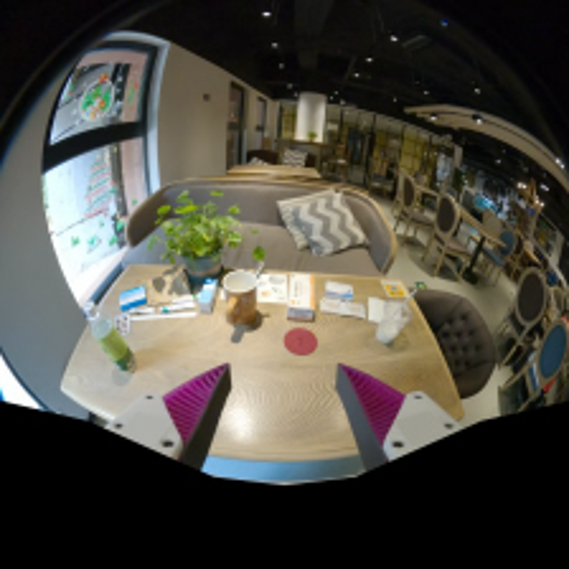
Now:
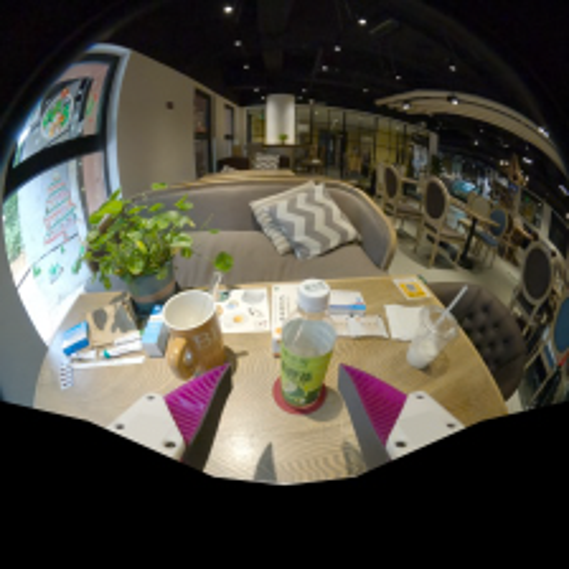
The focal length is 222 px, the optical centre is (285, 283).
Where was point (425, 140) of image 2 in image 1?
[450, 152]
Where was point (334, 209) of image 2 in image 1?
[348, 216]
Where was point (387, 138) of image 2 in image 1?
[413, 146]
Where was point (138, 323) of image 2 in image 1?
[191, 290]
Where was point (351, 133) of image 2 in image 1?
[379, 136]
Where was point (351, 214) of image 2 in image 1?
[363, 222]
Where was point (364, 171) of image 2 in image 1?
[388, 175]
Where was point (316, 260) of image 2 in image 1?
[327, 257]
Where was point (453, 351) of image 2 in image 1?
[415, 338]
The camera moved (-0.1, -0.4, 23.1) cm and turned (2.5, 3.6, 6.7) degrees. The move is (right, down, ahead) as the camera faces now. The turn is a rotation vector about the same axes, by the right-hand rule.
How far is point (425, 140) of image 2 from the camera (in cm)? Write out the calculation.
Match in image 1: (450, 152)
Lens distortion: too large to triangulate
Depth ≈ 433.0 cm
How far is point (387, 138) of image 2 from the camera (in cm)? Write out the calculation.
Match in image 1: (413, 146)
Lens distortion: too large to triangulate
Depth ≈ 471.5 cm
